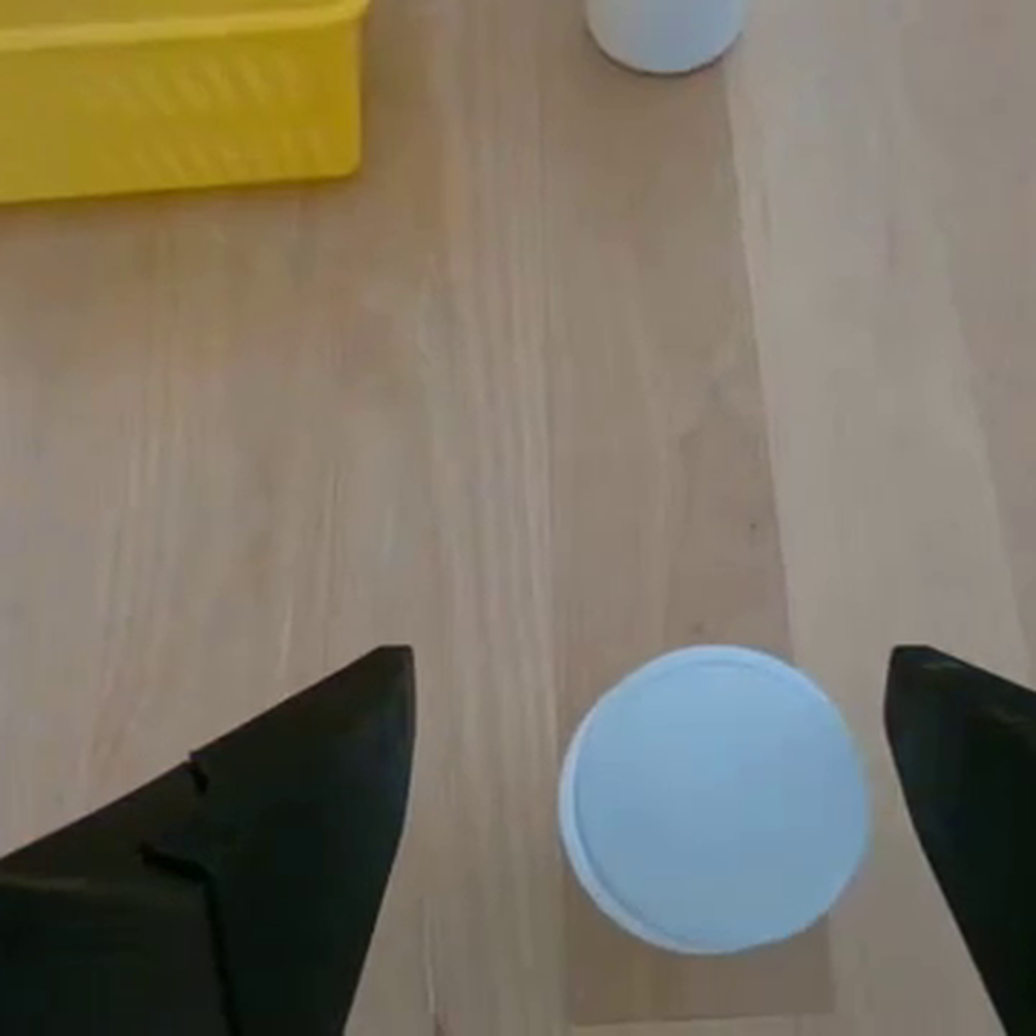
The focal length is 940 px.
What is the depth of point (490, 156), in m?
0.232
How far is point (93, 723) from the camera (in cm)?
18.9
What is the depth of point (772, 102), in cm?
23.4
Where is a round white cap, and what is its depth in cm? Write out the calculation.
Pixel: (715, 815)
Edge pixels: (676, 655), (749, 948)
Span in the image = sqrt((749 - 676)^2 + (948 - 655)^2) = 302 px
Real span ≈ 3.5 cm
Depth = focal length * real span / span in the image = 940 * 3.5 / 302 = 10.9 cm
